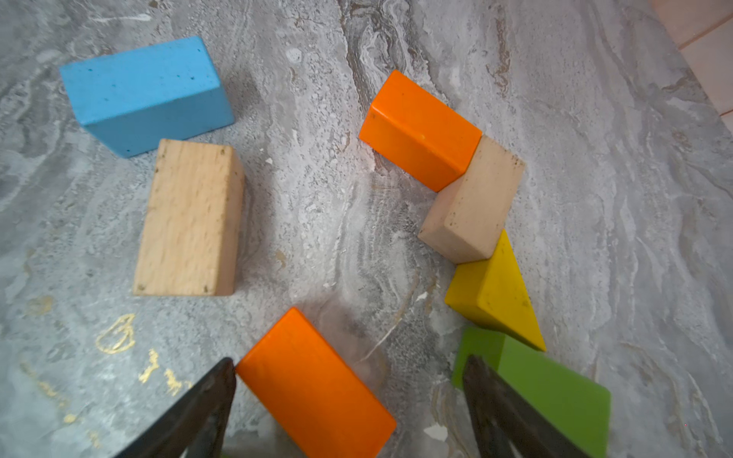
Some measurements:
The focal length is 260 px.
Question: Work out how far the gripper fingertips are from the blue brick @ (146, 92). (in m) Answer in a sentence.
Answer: Distance from the claw tips to the blue brick @ (146, 92) is estimated at 0.137 m.

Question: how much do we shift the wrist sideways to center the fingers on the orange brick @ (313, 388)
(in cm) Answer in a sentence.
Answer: The off-center distance of the orange brick @ (313, 388) from the gripper centerline is 1.5 cm to the left.

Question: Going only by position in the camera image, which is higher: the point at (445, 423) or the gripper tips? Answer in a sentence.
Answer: In the camera image, the gripper tips appear higher than the point at (445, 423).

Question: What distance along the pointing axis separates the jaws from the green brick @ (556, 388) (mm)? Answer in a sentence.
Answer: The green brick @ (556, 388) lies ahead of the gripper tips, along the gripper axis, by 11 mm.

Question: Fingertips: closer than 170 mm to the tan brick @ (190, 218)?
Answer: Yes.

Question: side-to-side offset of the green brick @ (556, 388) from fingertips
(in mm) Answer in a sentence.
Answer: The side offset from the fingertips to the green brick @ (556, 388) works out to 92 mm to the right.

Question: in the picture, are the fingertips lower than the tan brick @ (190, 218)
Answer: Yes.

